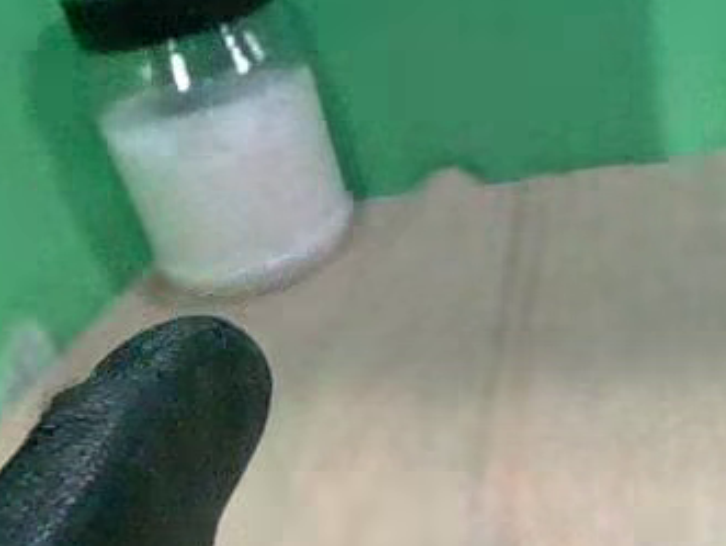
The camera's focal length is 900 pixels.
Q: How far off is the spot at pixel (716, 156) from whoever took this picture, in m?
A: Around 0.460m.
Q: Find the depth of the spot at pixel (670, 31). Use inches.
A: Around 17.2in.
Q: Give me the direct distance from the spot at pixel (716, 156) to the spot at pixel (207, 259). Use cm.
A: Around 26.9cm.
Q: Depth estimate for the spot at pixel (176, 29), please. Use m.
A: Around 0.398m.
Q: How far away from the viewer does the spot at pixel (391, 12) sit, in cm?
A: Around 46.9cm.
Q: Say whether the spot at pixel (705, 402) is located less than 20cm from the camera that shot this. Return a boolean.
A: False
